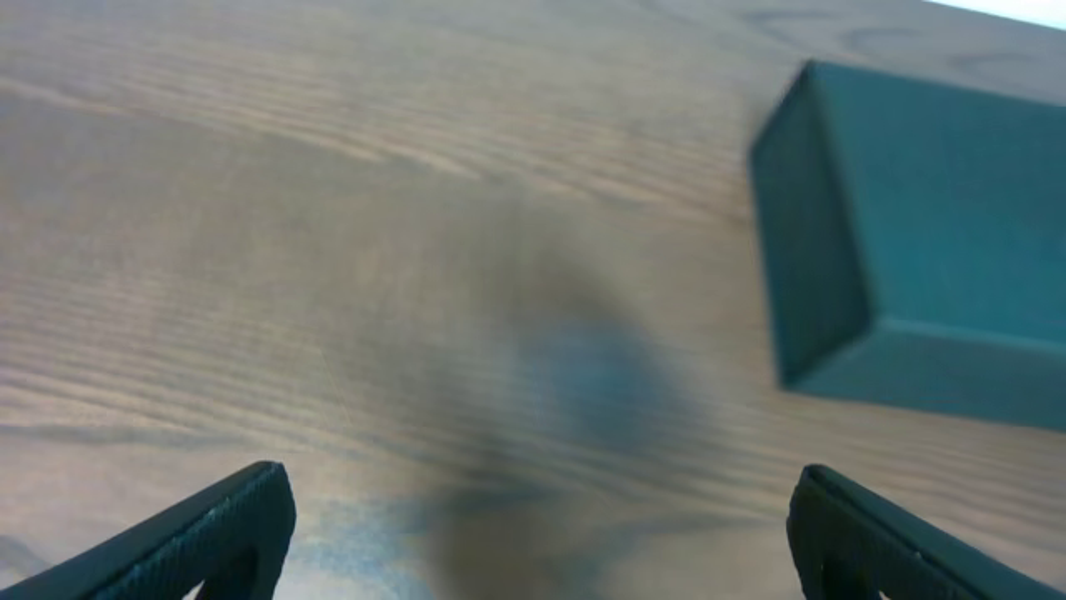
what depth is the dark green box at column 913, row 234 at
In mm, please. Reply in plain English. In this image, the depth of the dark green box at column 913, row 234 is roughly 251 mm.
